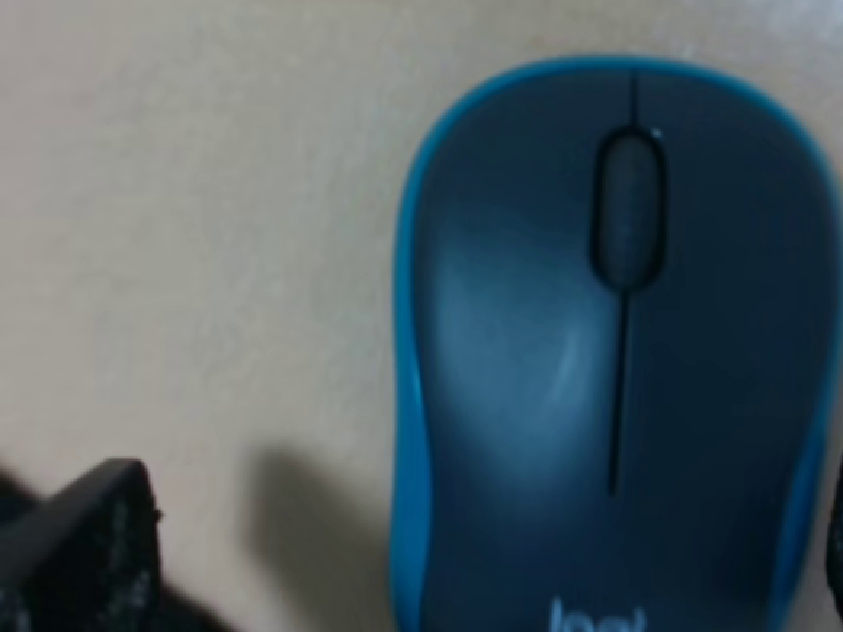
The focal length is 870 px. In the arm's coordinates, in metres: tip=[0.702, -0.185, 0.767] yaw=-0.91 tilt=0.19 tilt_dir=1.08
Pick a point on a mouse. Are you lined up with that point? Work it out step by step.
Mouse: at (625, 361)
Going straight down, the gripper lands at: (496, 518)
Offset right in the image: about 0.015 m
Offset up in the image: about 0.025 m
Image right, in the arm's axes = (cos(yaw), sin(yaw)) = (cos(-0.91), sin(-0.91)) = (0.614, -0.790)
Image up, in the arm's axes = (-sin(yaw), cos(yaw)) = (0.790, 0.614)
Move = offset right * image right + offset up * image up = 0.015 * (0.614, -0.790) + 0.025 * (0.790, 0.614) = (0.029, 0.004) m
Goal = tip + move = (0.702, -0.185) + (0.029, 0.004) = (0.731, -0.181) m
Distance to move = sqrt(0.029^2 + 0.004^2) = 0.029 m
Lined up (within 0.02 m)? 0.029 >= 0.02, so no
